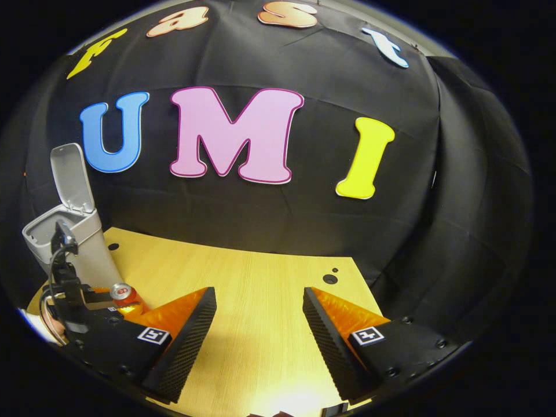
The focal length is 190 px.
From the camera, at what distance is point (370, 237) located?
2.156 feet

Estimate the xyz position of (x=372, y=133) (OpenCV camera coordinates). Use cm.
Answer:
(29.4, -25.6, 46.8)

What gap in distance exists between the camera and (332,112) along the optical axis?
17.06 inches

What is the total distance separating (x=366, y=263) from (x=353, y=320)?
0.761 meters

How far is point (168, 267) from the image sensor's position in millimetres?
498

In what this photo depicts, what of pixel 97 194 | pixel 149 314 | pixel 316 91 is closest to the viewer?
pixel 149 314

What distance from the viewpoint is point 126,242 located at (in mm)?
540

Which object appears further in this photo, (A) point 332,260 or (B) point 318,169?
(A) point 332,260

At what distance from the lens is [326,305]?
109 mm

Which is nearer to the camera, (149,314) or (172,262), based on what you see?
(149,314)

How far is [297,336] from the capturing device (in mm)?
358

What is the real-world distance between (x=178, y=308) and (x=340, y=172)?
0.536 meters

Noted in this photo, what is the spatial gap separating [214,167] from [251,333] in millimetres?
508

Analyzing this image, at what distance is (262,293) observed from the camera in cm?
48.9

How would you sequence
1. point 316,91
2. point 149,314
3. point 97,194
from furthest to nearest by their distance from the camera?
point 97,194
point 316,91
point 149,314

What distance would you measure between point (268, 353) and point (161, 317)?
0.378 meters

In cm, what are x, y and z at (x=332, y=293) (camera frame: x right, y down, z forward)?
(18.3, 30.4, 52.1)

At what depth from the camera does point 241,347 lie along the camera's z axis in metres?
0.303

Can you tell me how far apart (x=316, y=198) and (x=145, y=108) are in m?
0.614

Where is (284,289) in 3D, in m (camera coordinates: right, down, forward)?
(0.025, 0.280, 0.515)

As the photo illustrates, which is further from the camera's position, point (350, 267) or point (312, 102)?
point (350, 267)

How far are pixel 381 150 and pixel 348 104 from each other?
19.0 centimetres

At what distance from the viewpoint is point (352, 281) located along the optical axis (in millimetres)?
582
